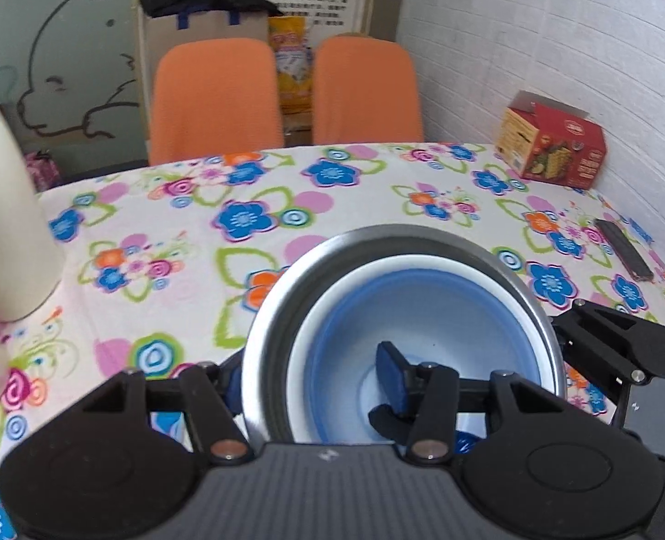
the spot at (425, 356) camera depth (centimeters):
15.6
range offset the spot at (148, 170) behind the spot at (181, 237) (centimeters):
10.0
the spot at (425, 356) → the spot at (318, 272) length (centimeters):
6.9
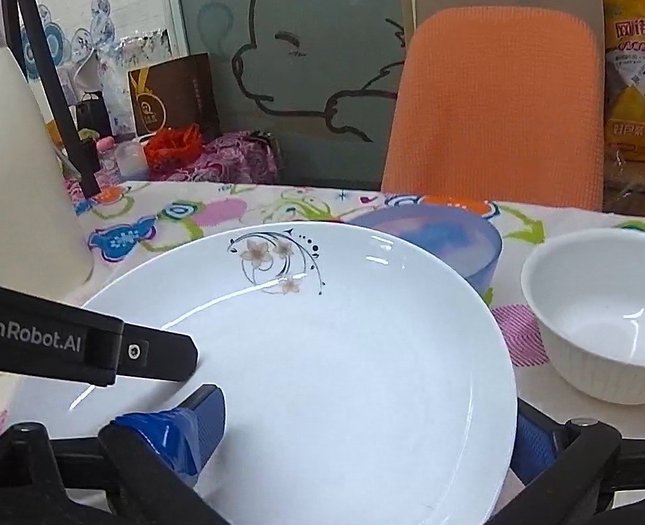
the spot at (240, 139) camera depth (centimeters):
154.2
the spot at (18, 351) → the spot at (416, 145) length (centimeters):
79.6
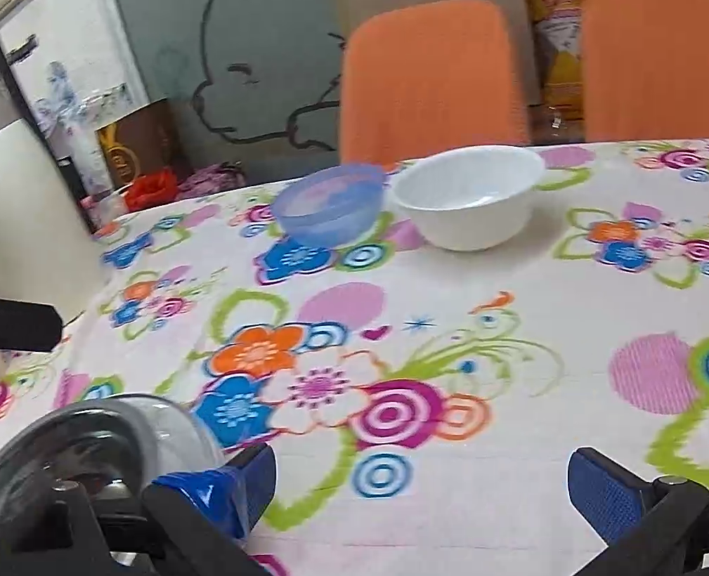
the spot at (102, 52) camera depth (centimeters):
167.4
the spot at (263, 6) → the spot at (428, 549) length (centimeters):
160.0
